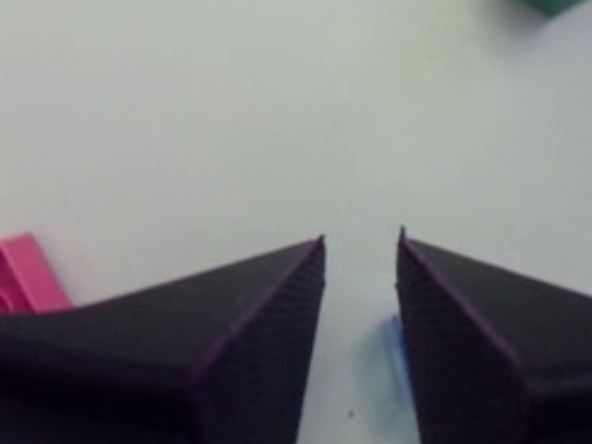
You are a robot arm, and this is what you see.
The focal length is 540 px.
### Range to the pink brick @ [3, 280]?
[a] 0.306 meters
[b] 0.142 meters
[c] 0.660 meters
b

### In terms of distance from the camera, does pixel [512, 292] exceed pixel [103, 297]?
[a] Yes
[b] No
b

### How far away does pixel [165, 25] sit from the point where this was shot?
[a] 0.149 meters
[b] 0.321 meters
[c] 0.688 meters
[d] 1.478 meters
a

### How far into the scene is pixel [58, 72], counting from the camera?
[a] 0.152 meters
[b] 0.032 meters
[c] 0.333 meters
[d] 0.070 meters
a

